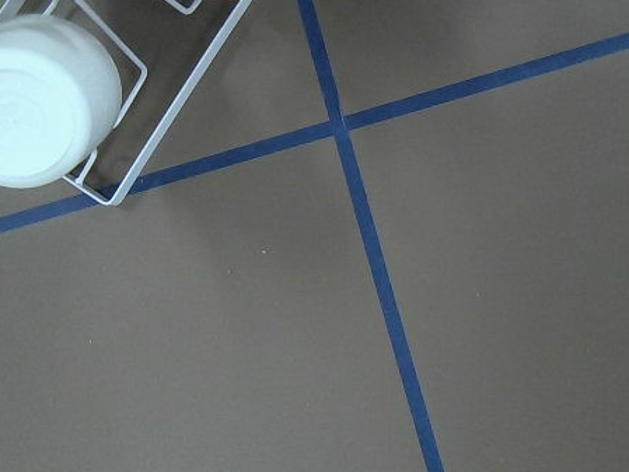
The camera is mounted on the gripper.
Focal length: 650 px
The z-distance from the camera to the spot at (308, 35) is 41.6 centimetres.
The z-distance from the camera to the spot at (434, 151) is 41.0 centimetres.
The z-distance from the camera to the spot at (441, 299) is 41.2 centimetres.
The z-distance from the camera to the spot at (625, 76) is 39.7 centimetres.
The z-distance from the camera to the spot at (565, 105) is 40.2 centimetres.
